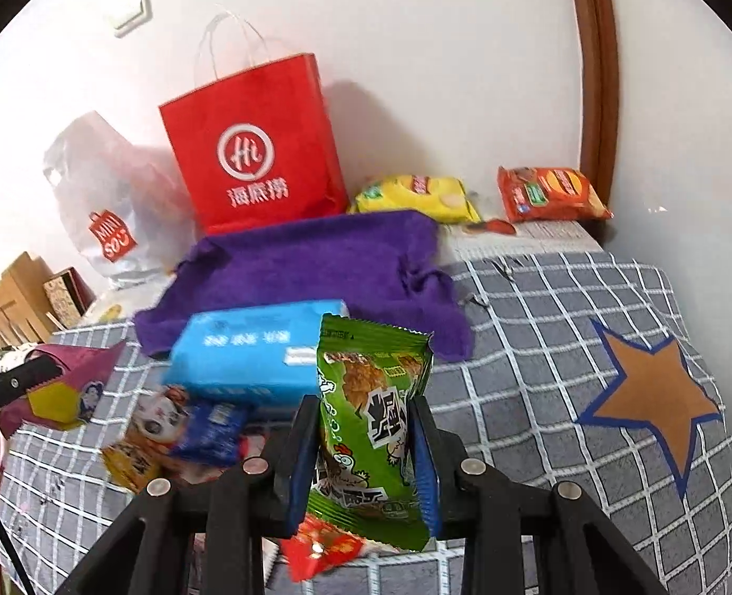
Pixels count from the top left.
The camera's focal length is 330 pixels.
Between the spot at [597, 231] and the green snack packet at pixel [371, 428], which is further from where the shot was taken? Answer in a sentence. Between the spot at [597, 231] and the green snack packet at pixel [371, 428], the one that lies farther from the camera is the spot at [597, 231].
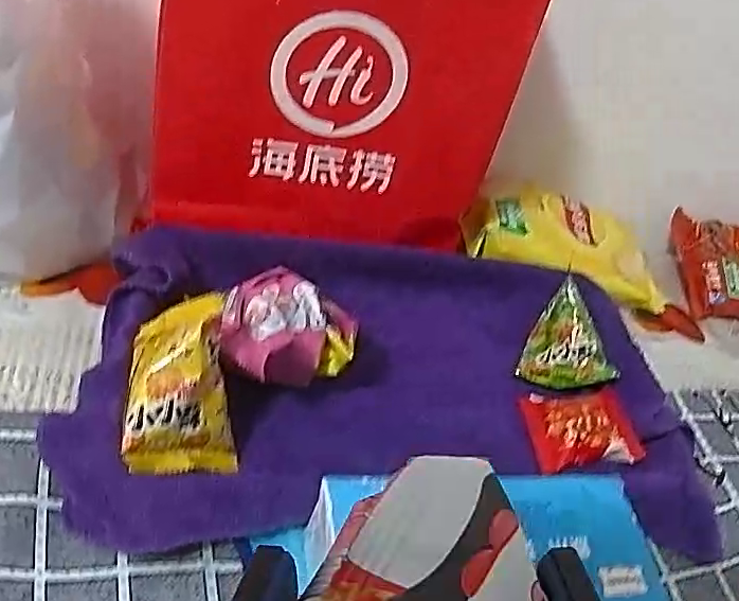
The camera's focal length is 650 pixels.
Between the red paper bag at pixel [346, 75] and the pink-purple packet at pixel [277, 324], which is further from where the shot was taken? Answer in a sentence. Between the red paper bag at pixel [346, 75] and the pink-purple packet at pixel [277, 324], the one that lies farther from the camera is the red paper bag.
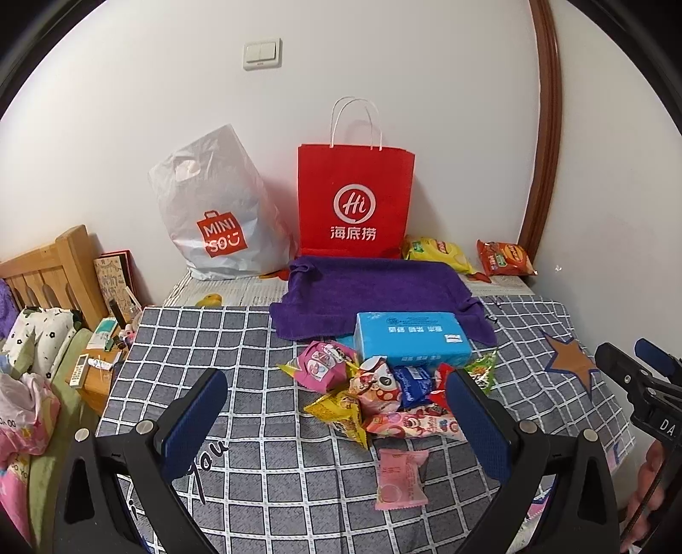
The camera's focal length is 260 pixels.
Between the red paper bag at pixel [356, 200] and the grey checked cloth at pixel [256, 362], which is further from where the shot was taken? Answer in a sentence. Between the red paper bag at pixel [356, 200] and the grey checked cloth at pixel [256, 362], the one that lies farther from the camera is the red paper bag.
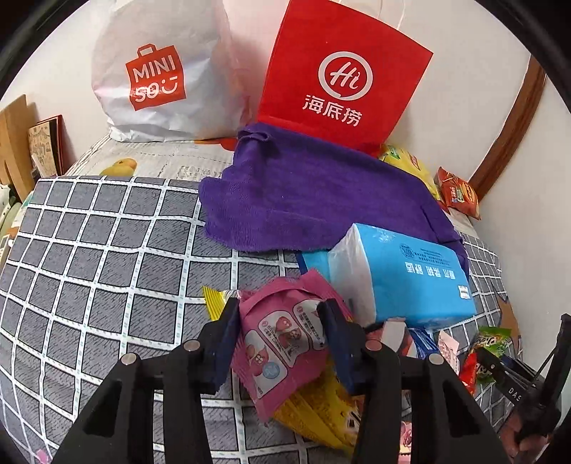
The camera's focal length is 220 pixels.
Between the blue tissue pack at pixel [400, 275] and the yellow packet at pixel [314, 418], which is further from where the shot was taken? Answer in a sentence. Between the blue tissue pack at pixel [400, 275] and the yellow packet at pixel [314, 418], the one that lies farther from the camera is the blue tissue pack.
